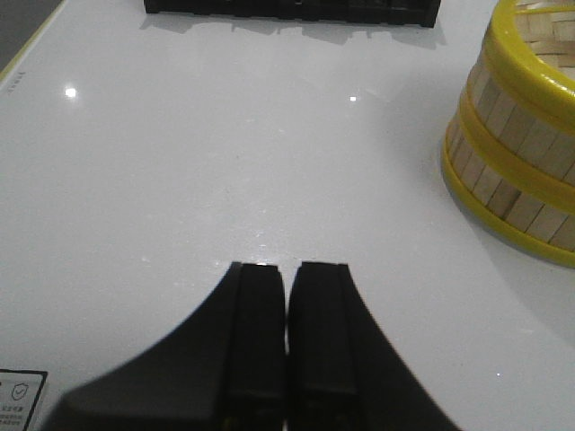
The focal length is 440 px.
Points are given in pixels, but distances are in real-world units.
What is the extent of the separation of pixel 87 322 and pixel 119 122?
229mm

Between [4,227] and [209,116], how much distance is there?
218 mm

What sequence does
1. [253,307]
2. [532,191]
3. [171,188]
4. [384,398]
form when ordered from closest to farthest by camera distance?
[384,398] → [253,307] → [532,191] → [171,188]

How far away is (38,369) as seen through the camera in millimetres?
296

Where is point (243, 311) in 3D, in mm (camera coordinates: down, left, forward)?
(24, 9, 92)

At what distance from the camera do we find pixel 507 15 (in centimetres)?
34.5

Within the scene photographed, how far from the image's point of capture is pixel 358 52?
575 millimetres

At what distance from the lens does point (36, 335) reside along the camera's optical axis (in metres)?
0.31

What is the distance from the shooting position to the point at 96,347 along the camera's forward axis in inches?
12.08

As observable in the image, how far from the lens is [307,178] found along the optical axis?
1.382ft

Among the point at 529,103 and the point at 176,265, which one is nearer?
the point at 529,103

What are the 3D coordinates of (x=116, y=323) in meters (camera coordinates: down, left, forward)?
(0.092, 0.124, 0.319)

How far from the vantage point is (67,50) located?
0.56 meters

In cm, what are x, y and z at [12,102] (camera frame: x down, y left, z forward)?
(-10.1, 30.2, 48.6)

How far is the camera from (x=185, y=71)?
536 millimetres

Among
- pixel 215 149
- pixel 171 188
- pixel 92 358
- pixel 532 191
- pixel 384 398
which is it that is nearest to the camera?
pixel 384 398

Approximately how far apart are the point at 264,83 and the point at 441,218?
0.857ft

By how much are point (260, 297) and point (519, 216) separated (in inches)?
12.77

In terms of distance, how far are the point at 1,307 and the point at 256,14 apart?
0.48 meters

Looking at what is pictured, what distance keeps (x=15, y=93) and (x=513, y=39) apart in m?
0.50

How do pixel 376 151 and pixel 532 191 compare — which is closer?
pixel 532 191

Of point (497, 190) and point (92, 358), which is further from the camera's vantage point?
point (497, 190)

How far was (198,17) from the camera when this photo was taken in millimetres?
624
